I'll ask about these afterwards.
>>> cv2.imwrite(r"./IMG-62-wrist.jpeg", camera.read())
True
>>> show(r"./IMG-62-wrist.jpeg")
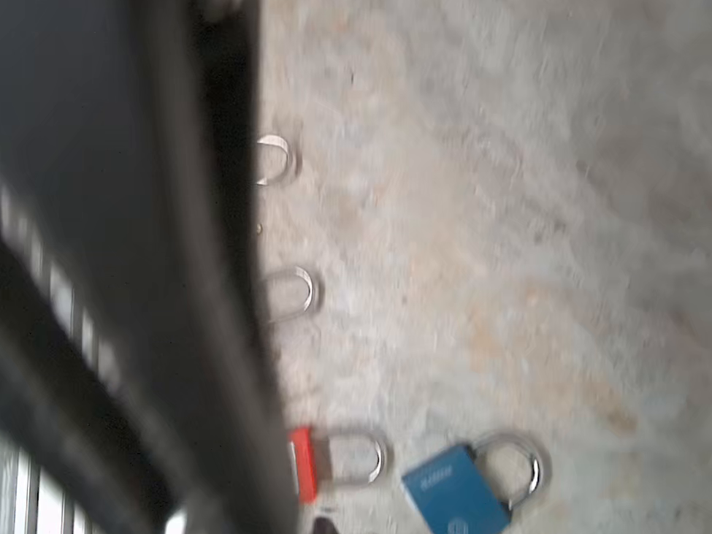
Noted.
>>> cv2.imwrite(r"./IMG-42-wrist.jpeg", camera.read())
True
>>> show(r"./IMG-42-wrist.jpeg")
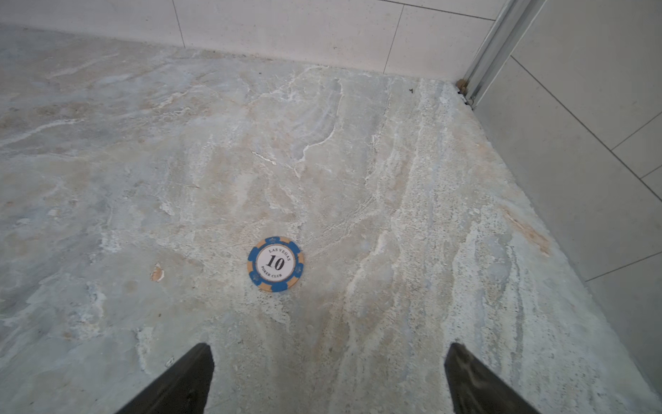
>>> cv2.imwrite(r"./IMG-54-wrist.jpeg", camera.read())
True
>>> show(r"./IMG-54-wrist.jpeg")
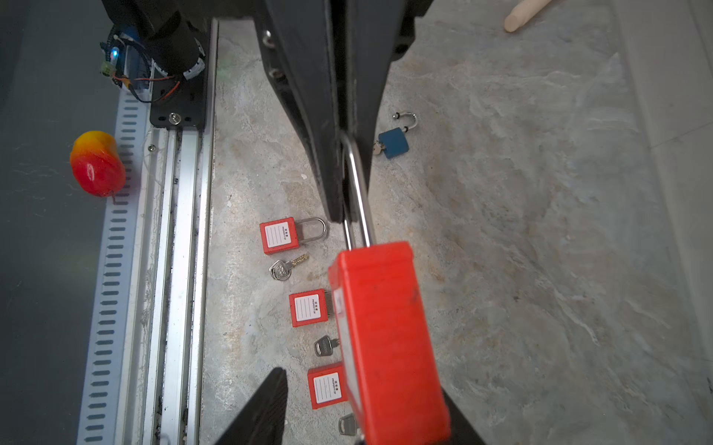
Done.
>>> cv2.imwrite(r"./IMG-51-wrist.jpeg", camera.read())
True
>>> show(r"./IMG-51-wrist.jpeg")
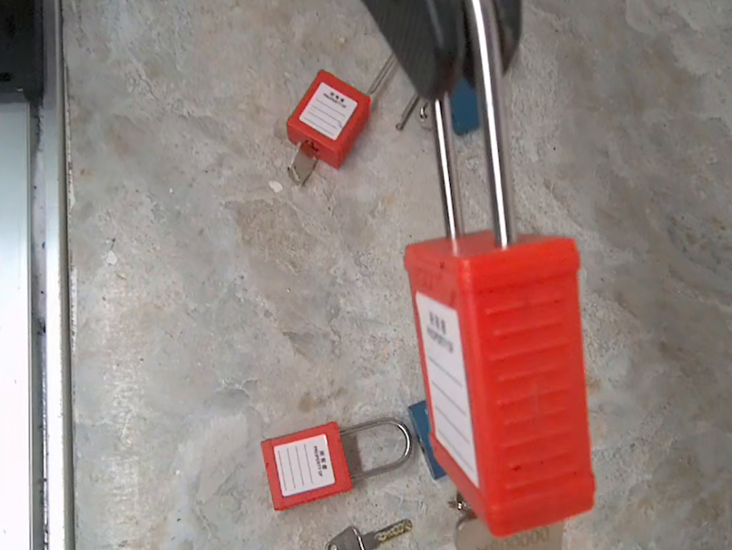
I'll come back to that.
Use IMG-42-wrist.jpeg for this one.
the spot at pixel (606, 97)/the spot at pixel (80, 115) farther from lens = spot at pixel (606, 97)
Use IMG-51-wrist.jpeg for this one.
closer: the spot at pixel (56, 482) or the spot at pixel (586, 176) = spot at pixel (56, 482)
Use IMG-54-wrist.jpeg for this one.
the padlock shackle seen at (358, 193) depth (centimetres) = 7.9
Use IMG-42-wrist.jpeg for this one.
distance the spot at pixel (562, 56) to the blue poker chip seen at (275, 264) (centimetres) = 40.8
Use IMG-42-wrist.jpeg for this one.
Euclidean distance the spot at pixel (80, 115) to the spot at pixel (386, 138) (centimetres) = 31.1
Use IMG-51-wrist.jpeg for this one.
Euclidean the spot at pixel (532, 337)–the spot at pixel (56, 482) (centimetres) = 35.0
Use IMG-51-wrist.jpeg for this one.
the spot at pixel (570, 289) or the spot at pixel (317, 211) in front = spot at pixel (570, 289)
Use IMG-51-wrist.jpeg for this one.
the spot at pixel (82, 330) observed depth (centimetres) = 39.1
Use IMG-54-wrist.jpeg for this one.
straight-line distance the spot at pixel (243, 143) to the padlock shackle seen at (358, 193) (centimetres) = 34.8
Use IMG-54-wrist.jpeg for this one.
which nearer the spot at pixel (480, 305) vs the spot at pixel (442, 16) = spot at pixel (480, 305)
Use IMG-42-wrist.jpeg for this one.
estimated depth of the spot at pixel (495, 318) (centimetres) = 18.0
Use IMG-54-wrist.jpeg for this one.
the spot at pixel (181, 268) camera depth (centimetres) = 33.1
